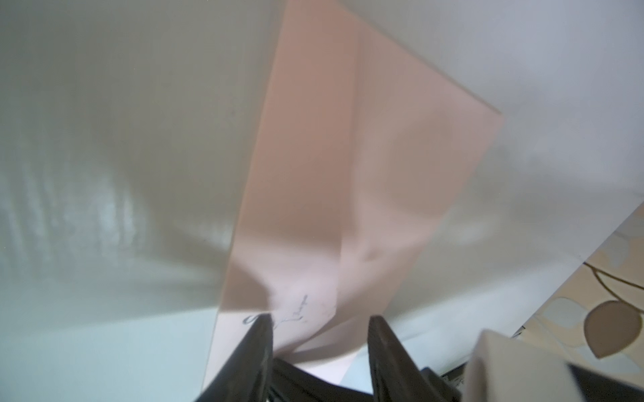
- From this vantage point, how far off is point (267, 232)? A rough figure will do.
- 8 cm
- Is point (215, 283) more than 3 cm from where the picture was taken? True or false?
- True
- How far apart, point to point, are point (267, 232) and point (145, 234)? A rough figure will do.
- 4 cm
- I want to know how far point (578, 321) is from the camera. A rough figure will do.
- 44 cm
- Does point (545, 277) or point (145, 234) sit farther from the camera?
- Point (545, 277)
